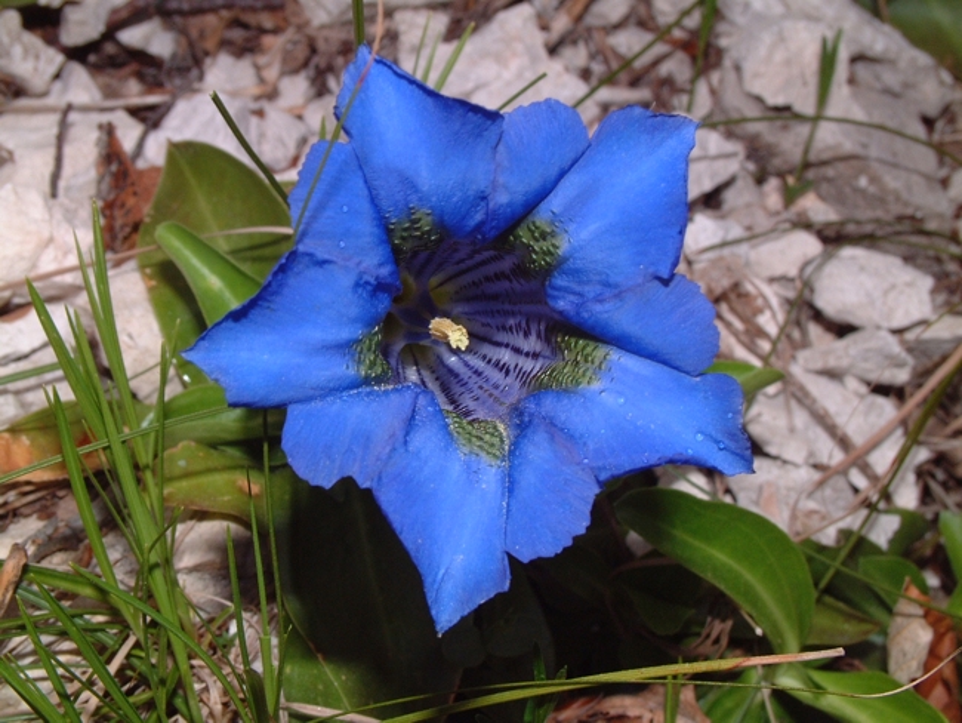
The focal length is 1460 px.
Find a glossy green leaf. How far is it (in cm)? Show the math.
Position in the image: (355, 605)
Edge pixels: (299, 480), (394, 711)
Size in pixels = √((394 - 299)² + (711 - 480)²) = 250 px
Real size ≈ 2.6 cm
Distance from the camera = focal length · real size / size in pixels = 1460 · 2.6 / 250 = 15.2 cm
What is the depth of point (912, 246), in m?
0.21
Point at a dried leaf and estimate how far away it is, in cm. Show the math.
Position in the image: (122, 190)
Edge pixels: (111, 123), (128, 248)
Size in pixels = √((128 - 111)² + (248 - 123)²) = 126 px
Real size ≈ 1.6 cm
Distance from the camera = focal length · real size / size in pixels = 1460 · 1.6 / 126 = 18.5 cm
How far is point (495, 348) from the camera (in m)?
0.16
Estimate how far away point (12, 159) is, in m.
0.18
